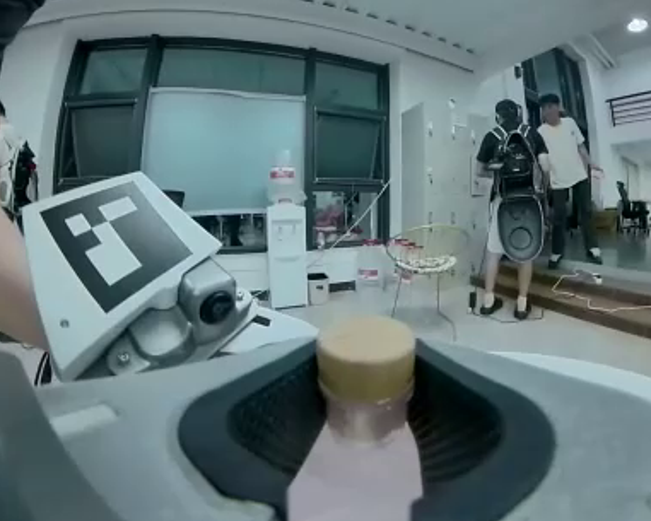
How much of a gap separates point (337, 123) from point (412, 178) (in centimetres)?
105.0

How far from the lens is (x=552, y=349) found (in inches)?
45.93

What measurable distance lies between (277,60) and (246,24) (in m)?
0.52

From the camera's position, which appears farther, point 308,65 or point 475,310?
point 308,65

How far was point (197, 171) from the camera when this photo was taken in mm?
2357

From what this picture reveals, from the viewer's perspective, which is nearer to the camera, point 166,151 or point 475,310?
point 475,310

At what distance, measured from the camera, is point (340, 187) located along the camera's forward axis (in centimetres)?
270.3

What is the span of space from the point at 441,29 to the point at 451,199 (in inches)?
77.56

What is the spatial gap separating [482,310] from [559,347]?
2.153 feet

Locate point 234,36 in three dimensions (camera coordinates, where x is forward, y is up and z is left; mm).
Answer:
(2025, 2209, 1038)

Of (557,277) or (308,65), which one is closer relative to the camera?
(557,277)

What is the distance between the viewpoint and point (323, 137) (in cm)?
255.9

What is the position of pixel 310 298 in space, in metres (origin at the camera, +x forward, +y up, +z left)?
(2.233, -0.319, 0.133)

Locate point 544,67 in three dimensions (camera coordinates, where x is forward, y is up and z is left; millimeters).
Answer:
(3073, 3754, -4297)

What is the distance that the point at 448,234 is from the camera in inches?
86.58

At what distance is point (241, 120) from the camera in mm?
2346

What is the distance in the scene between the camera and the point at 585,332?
3.941 feet

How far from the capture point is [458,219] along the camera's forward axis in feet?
7.35

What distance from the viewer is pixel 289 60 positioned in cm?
231.5

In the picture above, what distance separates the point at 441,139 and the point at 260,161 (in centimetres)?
180.0

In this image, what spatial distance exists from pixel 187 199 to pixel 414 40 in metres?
2.98
